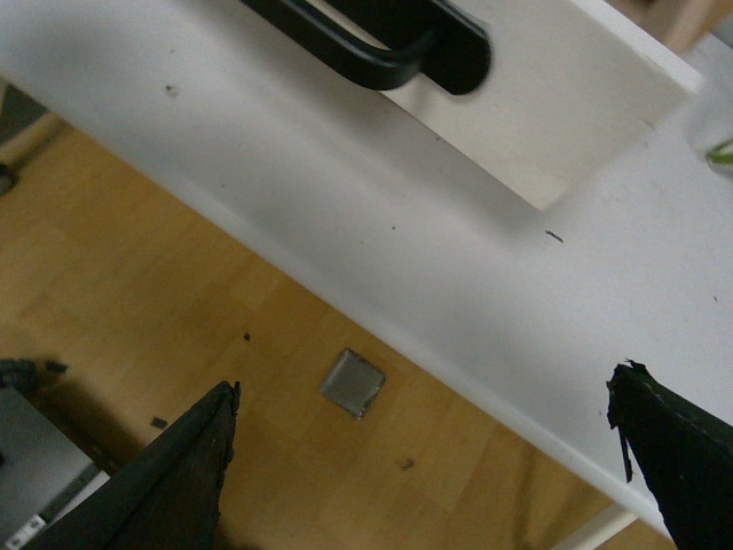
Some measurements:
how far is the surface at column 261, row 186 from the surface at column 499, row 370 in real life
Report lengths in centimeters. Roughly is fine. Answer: 20 cm
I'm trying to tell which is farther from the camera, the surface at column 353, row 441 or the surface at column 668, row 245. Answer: the surface at column 353, row 441
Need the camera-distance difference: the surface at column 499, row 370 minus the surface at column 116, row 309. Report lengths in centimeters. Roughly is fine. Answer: -82 cm
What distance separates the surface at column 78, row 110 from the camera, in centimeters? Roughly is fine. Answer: 30 cm
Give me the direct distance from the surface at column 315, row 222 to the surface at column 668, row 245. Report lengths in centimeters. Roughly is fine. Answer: 29 cm
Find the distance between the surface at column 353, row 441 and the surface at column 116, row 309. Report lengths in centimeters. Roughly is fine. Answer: 67 cm
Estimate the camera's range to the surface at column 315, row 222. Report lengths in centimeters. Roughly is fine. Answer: 31 cm
